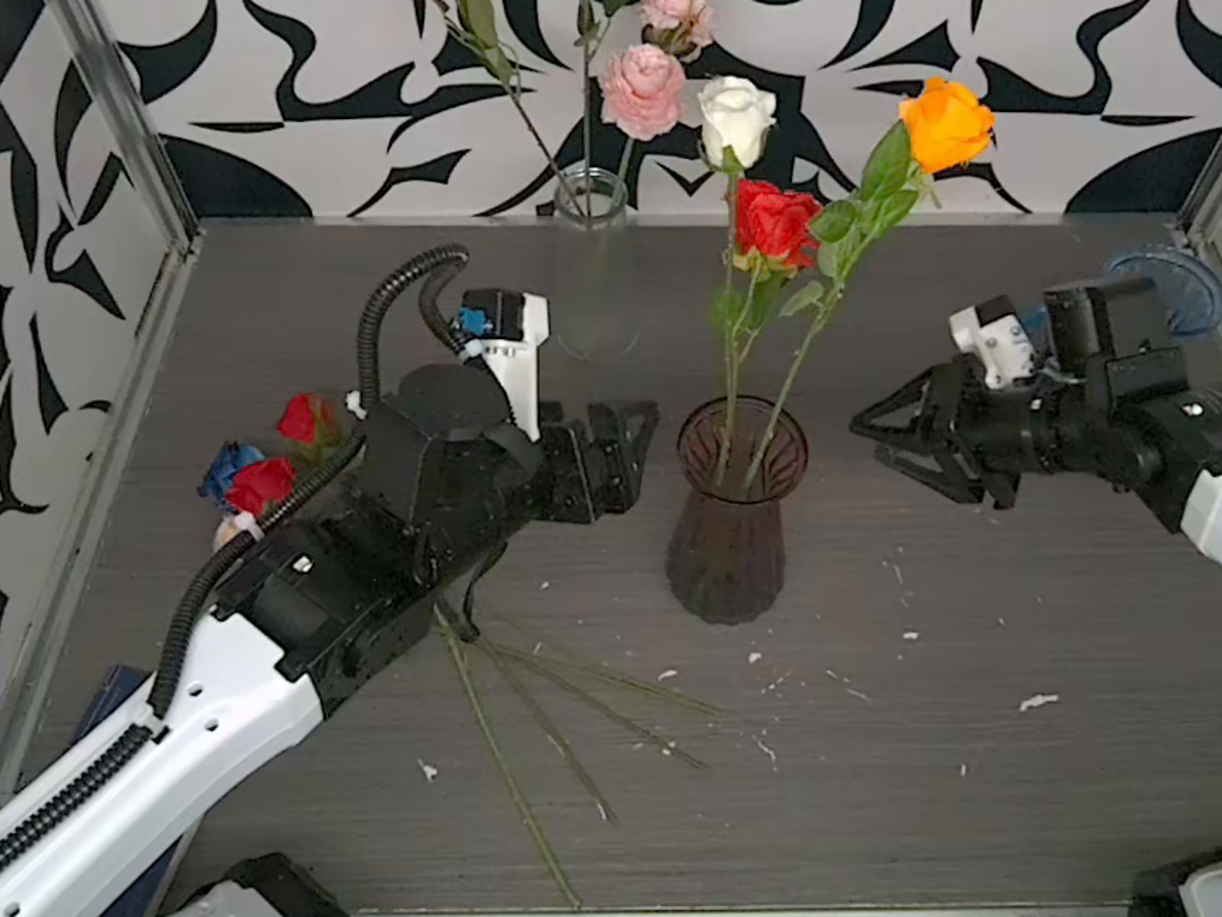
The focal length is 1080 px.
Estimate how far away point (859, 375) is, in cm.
80.2
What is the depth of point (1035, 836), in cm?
82.0
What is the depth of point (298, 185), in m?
1.249
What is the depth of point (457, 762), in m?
0.856
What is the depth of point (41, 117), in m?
1.039
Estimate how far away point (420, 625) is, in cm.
55.3
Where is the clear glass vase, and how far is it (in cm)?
(596, 298), 106.2 cm
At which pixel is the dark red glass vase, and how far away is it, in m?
(727, 558), 0.946 m
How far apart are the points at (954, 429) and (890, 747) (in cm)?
32.1
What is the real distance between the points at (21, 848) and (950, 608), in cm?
72.7
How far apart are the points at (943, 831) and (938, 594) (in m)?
0.201
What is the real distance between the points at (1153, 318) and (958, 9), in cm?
56.1
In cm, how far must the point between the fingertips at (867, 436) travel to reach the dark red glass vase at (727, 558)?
21.1
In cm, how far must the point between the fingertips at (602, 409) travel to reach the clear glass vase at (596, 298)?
33.3
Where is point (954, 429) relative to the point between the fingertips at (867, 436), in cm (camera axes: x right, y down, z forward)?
3.4, -1.5, -10.8
